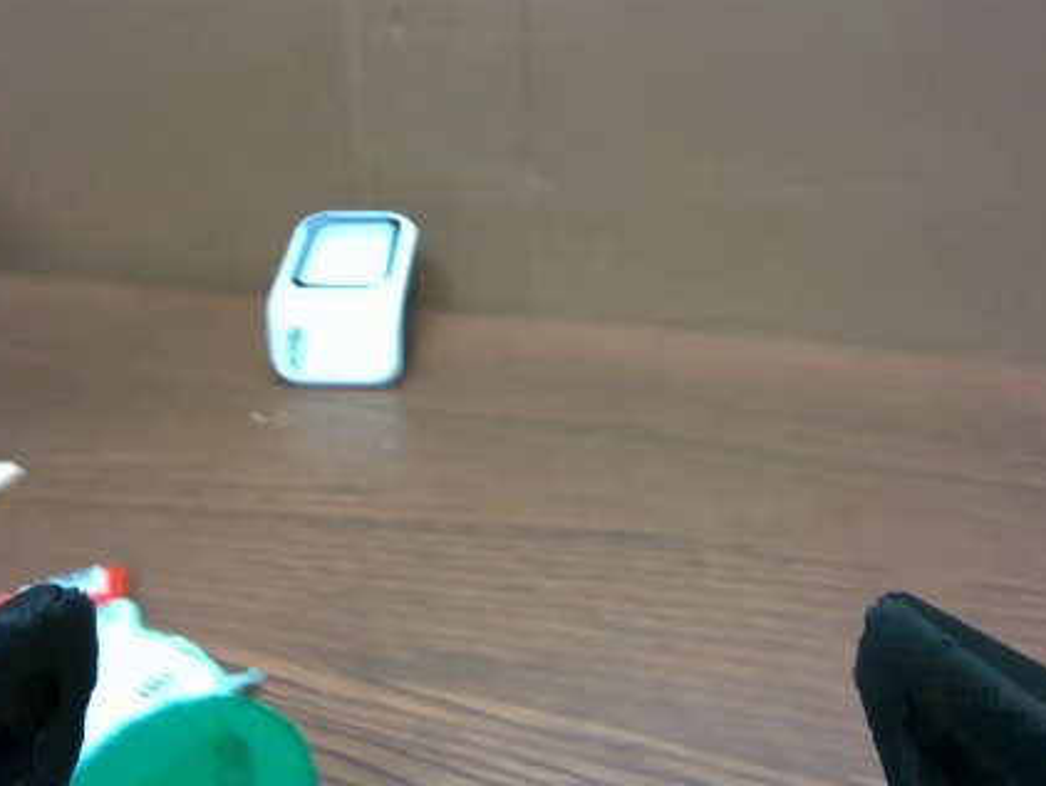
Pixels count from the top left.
gripper opening for the white barcode scanner	4 inches
the green-lidded jar depth (from camera)	8 inches
the green-lidded jar seen at (x=189, y=735) to the white barcode scanner seen at (x=343, y=298) straight line	14 inches
